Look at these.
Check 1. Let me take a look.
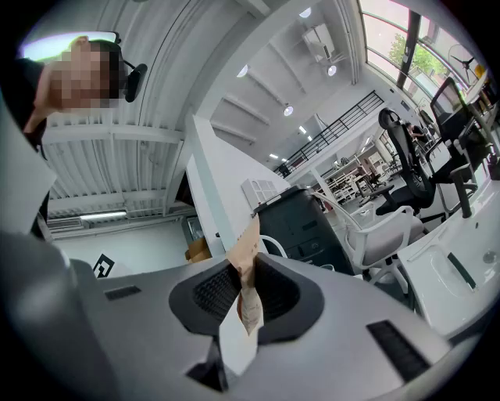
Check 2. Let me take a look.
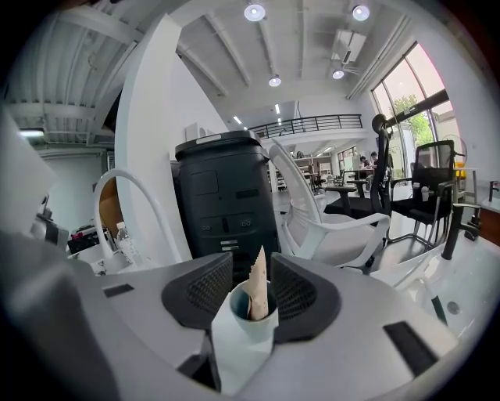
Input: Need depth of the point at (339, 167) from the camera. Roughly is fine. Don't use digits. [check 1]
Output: fifteen feet
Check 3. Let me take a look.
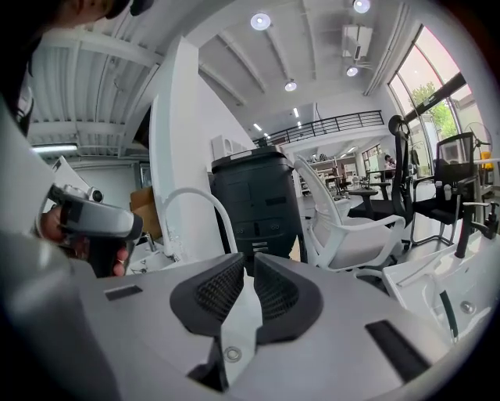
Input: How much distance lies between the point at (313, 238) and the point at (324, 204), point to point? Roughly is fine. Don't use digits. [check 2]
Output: two feet
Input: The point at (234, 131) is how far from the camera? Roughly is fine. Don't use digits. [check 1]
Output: seventeen feet
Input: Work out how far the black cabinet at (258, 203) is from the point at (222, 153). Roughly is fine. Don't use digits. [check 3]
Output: five feet
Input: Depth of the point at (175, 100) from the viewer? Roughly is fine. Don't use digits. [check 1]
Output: four feet
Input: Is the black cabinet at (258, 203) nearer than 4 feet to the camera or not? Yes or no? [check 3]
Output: yes
